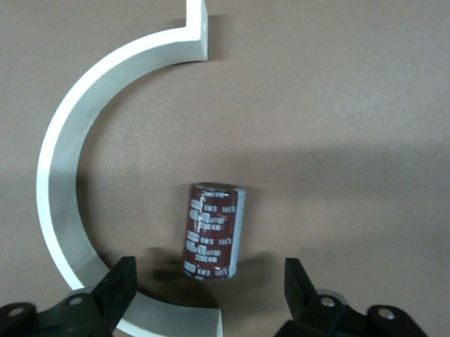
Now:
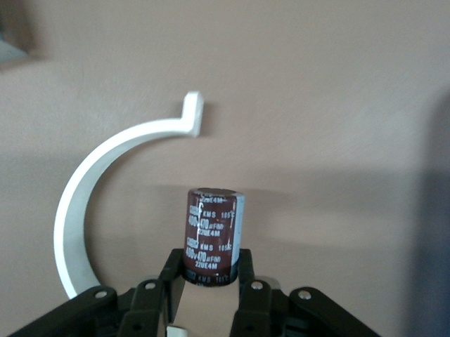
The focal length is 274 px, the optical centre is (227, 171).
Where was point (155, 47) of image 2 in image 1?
out of view
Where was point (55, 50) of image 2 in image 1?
out of view
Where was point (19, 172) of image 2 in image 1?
out of view
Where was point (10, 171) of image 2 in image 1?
out of view
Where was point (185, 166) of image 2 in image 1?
[195, 101]
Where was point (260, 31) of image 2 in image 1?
out of view
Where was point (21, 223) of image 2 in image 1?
out of view
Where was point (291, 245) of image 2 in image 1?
[343, 184]
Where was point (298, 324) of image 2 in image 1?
on the gripper
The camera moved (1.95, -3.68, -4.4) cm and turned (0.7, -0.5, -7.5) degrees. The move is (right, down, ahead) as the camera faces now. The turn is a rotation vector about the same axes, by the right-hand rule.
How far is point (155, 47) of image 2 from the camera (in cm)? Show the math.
Match in image 1: out of view, so can't triangulate
Estimated depth ≈ 19.6 cm
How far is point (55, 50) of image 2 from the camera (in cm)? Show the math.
Match in image 1: out of view, so can't triangulate
Estimated depth ≈ 19.9 cm
